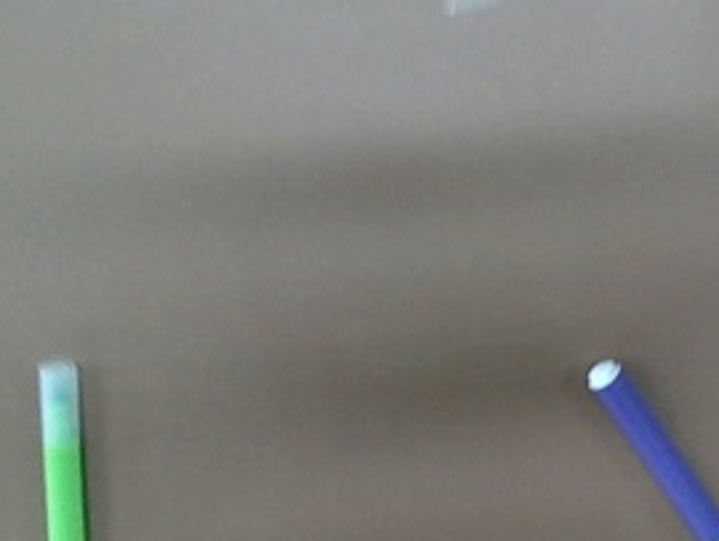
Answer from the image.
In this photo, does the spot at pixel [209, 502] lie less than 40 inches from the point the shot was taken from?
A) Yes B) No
A)
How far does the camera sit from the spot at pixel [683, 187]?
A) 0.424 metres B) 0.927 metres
A)
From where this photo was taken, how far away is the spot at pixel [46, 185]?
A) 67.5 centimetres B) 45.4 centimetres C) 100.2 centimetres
B)
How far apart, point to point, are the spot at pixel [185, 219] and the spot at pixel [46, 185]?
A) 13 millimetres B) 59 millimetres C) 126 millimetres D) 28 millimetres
B)
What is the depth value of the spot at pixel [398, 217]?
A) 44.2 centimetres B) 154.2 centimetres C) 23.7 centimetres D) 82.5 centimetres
A)
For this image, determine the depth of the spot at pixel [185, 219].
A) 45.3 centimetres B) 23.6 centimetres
A)
